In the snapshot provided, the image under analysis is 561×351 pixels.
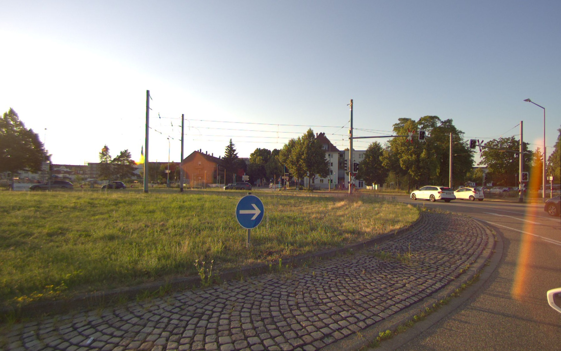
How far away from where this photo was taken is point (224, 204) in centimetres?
1145

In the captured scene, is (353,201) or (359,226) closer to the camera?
(359,226)

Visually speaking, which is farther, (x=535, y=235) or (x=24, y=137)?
(x=24, y=137)

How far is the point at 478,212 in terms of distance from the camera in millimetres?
14610

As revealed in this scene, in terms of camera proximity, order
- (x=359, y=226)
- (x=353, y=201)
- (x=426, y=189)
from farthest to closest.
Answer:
(x=426, y=189), (x=353, y=201), (x=359, y=226)

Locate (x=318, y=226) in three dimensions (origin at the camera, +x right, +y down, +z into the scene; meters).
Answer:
(0.94, 1.20, 7.40)

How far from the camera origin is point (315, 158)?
183 ft

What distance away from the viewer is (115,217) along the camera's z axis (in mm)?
7944

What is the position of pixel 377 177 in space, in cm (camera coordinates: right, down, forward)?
(1983, -10, 6028)

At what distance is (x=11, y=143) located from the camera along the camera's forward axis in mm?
53283

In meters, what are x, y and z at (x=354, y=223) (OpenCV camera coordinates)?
(2.08, 1.26, 8.25)

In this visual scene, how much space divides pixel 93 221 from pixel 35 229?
1.28m

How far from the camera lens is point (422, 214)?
1200 cm

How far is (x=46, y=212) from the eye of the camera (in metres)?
8.70

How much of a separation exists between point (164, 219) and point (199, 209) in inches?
82.9

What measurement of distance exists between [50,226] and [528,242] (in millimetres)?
11394

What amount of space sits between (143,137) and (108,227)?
1995cm

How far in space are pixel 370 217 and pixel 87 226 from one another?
8.00 meters

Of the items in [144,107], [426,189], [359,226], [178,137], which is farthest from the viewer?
[178,137]

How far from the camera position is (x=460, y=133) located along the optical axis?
193 feet

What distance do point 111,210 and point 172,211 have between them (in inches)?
74.5

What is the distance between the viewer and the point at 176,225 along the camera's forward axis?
6.93 m
